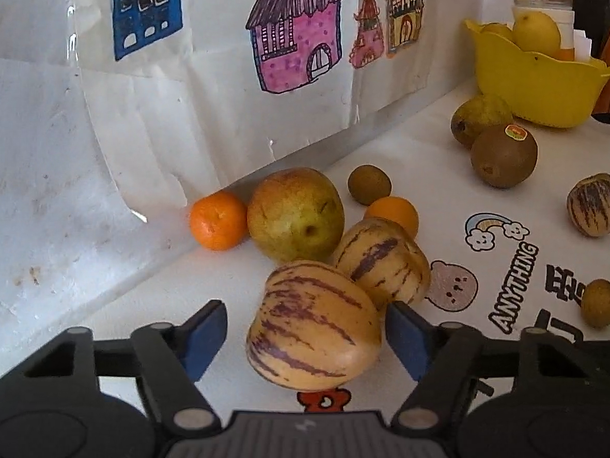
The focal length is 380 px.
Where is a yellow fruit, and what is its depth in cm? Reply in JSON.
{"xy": [535, 32], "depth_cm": 31.1}
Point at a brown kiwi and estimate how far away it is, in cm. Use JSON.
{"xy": [504, 153], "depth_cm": 26.3}
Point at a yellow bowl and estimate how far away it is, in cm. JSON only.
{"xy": [544, 90], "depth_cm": 35.2}
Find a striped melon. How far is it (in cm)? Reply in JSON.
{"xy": [315, 335], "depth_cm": 12.6}
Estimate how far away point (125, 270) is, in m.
0.19
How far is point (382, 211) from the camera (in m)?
0.21
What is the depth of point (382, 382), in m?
0.15
